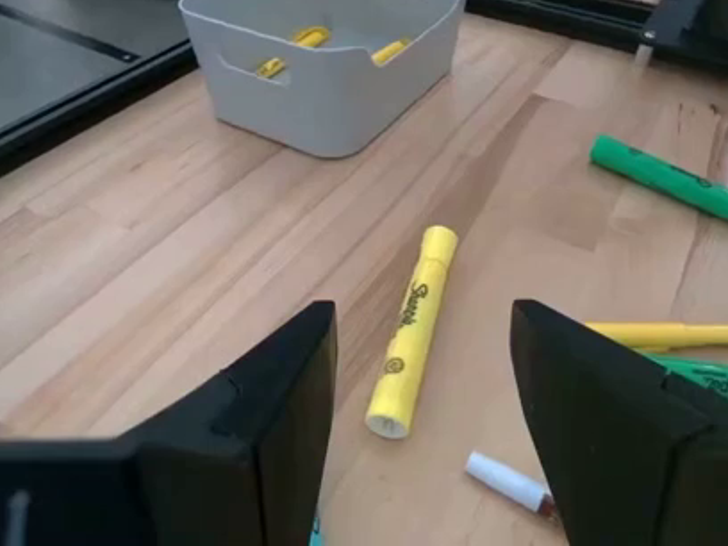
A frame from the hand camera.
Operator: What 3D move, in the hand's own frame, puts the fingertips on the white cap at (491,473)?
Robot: Right by 3.5 cm, down by 11.1 cm, forward by 8.3 cm
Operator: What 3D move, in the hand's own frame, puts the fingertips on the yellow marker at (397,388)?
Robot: Left by 0.2 cm, down by 8.9 cm, forward by 10.7 cm
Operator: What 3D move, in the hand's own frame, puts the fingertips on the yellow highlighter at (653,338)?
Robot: Right by 12.1 cm, down by 8.5 cm, forward by 14.2 cm
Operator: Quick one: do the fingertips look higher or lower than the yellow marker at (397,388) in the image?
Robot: Higher
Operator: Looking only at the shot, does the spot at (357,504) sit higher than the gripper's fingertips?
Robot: No
